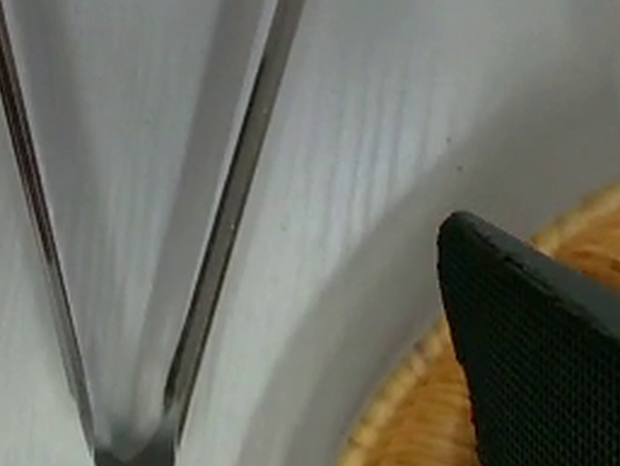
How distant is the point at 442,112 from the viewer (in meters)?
0.266

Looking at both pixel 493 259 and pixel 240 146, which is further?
pixel 240 146

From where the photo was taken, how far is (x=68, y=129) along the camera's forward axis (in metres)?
0.242

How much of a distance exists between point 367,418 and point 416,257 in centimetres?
5.0

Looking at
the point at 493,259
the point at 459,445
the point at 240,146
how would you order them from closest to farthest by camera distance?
the point at 493,259 → the point at 240,146 → the point at 459,445

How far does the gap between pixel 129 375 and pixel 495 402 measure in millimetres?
149

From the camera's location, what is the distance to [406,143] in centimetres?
26.6

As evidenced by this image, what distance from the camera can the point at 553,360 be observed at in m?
0.114

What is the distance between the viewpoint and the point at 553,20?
10.55 inches

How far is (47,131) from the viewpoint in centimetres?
24.0

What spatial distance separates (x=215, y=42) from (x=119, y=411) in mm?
105

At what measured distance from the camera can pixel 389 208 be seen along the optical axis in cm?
26.9

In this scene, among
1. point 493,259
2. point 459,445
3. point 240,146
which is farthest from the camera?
point 459,445

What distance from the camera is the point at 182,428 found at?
0.882ft

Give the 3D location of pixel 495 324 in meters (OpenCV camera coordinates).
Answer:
(0.024, 0.012, 0.132)

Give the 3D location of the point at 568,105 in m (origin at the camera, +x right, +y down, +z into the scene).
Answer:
(0.071, -0.036, 0.275)

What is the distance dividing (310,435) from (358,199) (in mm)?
69

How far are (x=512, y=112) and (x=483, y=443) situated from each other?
0.150 metres

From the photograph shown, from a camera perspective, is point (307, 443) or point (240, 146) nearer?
point (240, 146)

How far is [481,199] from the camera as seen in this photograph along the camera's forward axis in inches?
10.83

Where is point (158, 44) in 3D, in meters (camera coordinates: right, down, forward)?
(-0.040, -0.049, 0.242)

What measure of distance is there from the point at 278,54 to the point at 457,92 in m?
0.051
